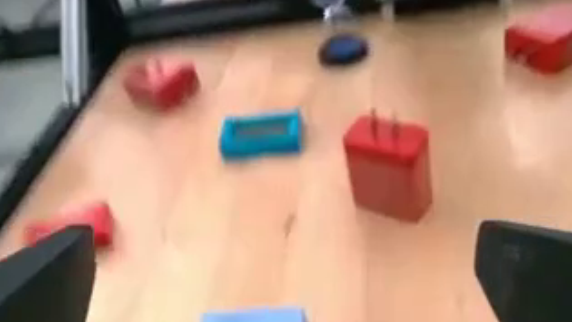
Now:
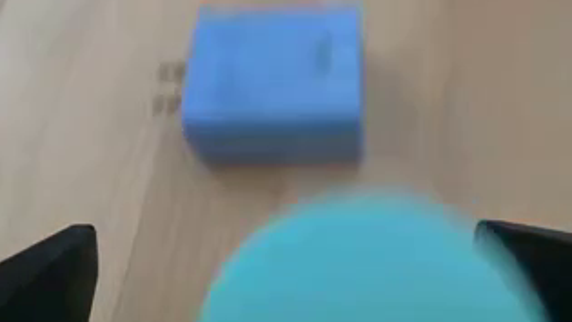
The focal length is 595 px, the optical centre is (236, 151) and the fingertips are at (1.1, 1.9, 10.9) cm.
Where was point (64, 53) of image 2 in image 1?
out of view
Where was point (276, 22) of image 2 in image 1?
[252, 319]
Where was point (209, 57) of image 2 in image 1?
out of view
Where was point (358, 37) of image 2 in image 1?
out of view
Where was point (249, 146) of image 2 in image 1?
out of view
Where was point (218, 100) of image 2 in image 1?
out of view
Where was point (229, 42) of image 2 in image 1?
out of view
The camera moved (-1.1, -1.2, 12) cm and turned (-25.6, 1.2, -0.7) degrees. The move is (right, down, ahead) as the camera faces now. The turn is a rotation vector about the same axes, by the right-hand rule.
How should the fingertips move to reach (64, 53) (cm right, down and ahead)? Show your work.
Match in image 1: out of view, so can't triangulate
Depth by eye ≈ 24.2 cm
Right of the camera = (x - centre x) × depth / focal length = (64 - 236) × 24.2 / 595 = -7.0 cm
Down from the camera = (y - centre y) × depth / focal length = (53 - 151) × 24.2 / 595 = -4.0 cm
Offset = (right, down, depth) - fingertips = (-7.0, -4.0, 24.2) - (1.1, 1.9, 10.9) = (-8.1, -5.9, 13.3) cm
Between the fingers? no
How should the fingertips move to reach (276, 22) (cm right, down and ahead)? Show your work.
Match in image 1: (252, 319)
Lens distortion: small
With the camera's turn undone = (252, 319) rotated by (25.6, -1.2, 0.7) degrees = (239, 48)
Parallax in x = 239 - 276 = -37 px
Pixels from centre = 239 - 236 = 3 px
Depth = (focal length × move right - pixels from centre × move ahead) / parallax = (595 × (-1.1) - 3 × 12) / (-37) = (-654.5 - 36) / (-37) = -690.5 / (-37) = 18.7 cm
Right of the camera = (x - centre x) × depth / focal length = (276 - 236) × 18.7 / 595 = 1.3 cm
Down from the camera = (y - centre y) × depth / focal length = (22 - 151) × 18.7 / 595 = -4.1 cm
Offset = (right, down, depth) - fingertips = (1.3, -4.1, 18.7) - (1.1, 1.9, 10.9) = (0.2, -6.0, 7.8) cm
Between the fingers? no
